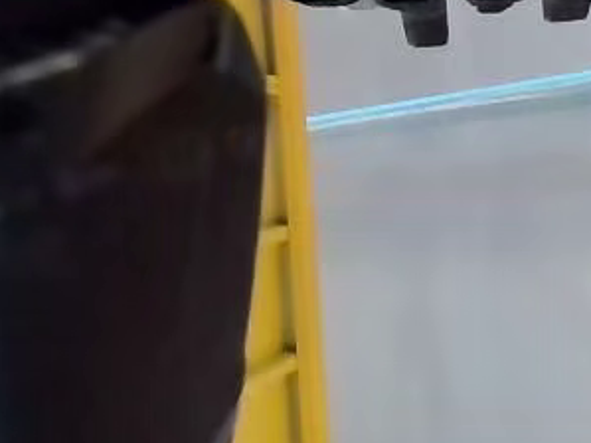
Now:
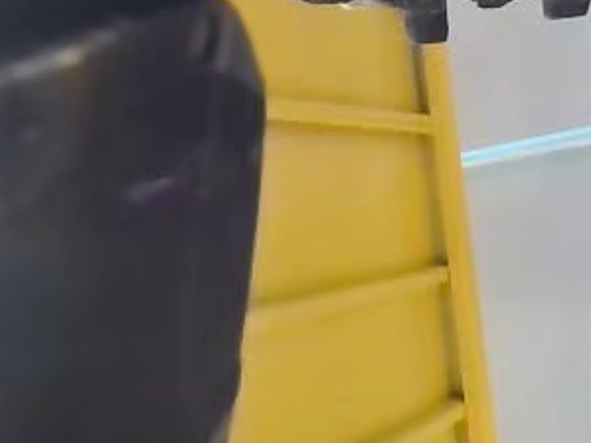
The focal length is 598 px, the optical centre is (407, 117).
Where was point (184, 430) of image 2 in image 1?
on the gripper
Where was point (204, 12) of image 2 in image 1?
on the gripper
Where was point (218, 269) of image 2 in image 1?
on the gripper
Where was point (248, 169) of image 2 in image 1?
on the gripper
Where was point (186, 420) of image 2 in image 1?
on the gripper
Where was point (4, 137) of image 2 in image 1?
on the gripper
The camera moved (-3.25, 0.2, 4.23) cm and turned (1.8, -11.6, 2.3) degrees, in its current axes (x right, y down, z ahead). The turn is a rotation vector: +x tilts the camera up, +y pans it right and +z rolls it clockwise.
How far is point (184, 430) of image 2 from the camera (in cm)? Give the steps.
In image 1: it moves with the camera, so can't triangulate
Estimated depth: about 6.0 cm
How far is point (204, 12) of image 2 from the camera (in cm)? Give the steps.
In image 1: it moves with the camera, so can't triangulate
Estimated depth: about 5.7 cm
